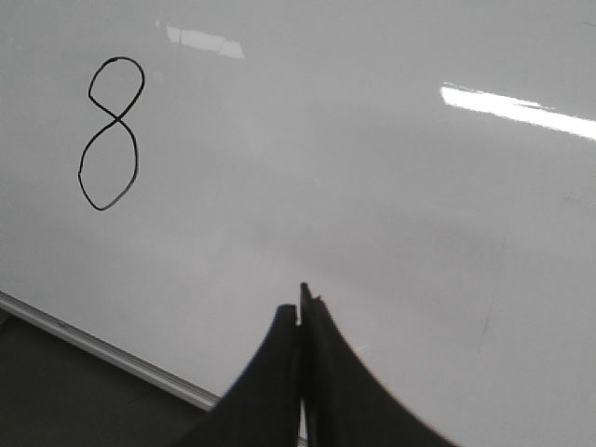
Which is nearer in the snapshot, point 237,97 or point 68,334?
point 237,97

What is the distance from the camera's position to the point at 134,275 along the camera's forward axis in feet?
1.385

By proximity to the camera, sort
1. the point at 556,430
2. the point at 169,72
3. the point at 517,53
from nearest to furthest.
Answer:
the point at 517,53
the point at 556,430
the point at 169,72

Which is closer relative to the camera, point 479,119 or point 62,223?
point 479,119

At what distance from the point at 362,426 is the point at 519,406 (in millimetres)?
311

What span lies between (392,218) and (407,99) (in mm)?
82

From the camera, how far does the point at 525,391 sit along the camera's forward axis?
0.317 meters

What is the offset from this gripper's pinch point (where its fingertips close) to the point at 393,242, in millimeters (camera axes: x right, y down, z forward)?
(68, -10, 213)

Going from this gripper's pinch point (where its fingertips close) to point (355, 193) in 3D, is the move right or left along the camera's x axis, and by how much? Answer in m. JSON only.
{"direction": "right", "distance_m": 0.041}

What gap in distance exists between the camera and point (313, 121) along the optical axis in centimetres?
33.4

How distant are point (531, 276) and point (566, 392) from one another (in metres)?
0.083

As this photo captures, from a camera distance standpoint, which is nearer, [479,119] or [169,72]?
[479,119]

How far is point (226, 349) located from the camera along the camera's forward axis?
40.1 cm

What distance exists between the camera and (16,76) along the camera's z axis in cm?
42.7

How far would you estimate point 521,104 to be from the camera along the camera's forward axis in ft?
0.938

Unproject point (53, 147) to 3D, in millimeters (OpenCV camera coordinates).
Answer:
(-223, -60, 428)

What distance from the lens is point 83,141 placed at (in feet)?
1.357

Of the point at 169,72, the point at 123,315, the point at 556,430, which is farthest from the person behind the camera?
the point at 123,315

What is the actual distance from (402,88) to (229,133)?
0.136 meters

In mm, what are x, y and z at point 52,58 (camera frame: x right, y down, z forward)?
(-214, -136, 409)

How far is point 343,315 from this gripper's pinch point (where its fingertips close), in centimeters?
24.5

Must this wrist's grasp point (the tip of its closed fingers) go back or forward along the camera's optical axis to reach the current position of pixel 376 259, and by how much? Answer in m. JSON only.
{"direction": "forward", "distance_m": 0.220}

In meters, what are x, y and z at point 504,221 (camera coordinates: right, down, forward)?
(0.137, 0.005, 0.301)

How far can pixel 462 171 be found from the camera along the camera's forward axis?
12.00 inches

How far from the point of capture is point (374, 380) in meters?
0.080

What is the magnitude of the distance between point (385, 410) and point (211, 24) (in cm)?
33.8

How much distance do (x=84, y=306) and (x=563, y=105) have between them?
17.15 inches
